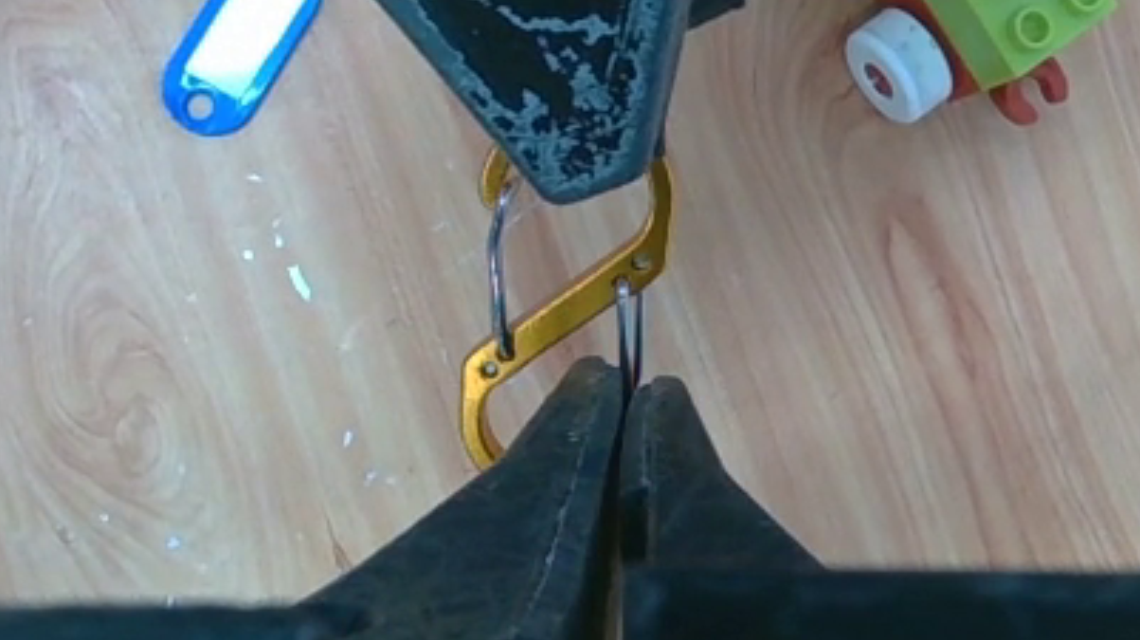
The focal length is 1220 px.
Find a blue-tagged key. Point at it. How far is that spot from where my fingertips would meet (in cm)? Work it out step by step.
Where the fingertips would meet: at (627, 394), depth ≈ 14.9 cm
Blue-tagged key: at (240, 41), depth ≈ 28.5 cm
Ahead = object depth - fingertip depth = 28.5 - 14.9 = 13.6 cm
Right of the fingertips ≈ -9.6 cm
Down from the fingertips ≈ -6.6 cm
Total distance = √(ahead² + right² + down²) = √(13.6² + (-9.6)² + (-6.6)²) = 17.9 cm
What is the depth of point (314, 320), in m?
0.288
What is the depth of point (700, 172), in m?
0.308
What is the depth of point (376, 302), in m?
0.291
